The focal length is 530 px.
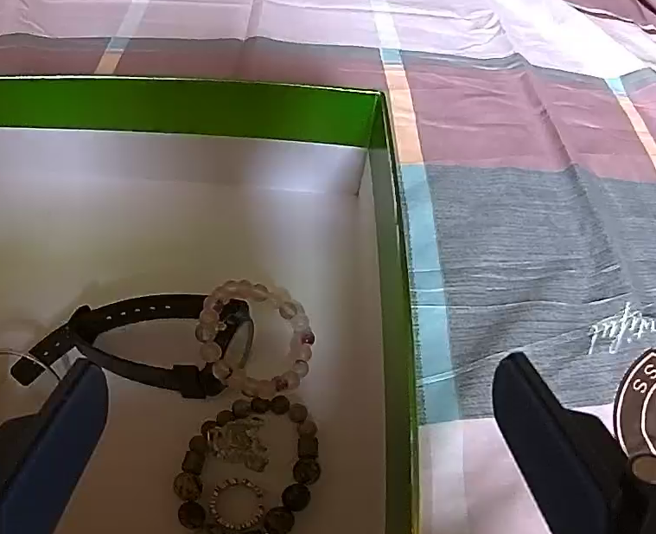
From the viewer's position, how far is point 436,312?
10.09 inches

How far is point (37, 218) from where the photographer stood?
26.0cm

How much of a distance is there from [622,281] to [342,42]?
0.858ft

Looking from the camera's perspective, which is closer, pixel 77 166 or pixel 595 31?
pixel 77 166

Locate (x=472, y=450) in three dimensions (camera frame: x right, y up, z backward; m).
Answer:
(0.064, -0.081, -0.220)

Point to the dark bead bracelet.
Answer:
(248, 478)

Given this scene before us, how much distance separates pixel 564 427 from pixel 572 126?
329 millimetres

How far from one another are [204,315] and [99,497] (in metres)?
0.09

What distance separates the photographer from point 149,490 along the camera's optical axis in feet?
0.64

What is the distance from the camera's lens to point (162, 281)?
0.820 ft

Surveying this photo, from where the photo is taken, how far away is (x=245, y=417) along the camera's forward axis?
0.711 feet

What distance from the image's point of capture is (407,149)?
31.8cm

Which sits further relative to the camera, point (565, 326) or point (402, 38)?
point (402, 38)

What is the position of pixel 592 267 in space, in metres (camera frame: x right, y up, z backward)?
(0.152, -0.003, -0.281)

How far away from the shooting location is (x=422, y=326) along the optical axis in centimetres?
25.2

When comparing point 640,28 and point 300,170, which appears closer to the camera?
point 300,170

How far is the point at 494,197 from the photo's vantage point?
0.994 ft

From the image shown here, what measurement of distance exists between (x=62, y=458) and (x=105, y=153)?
21.2cm
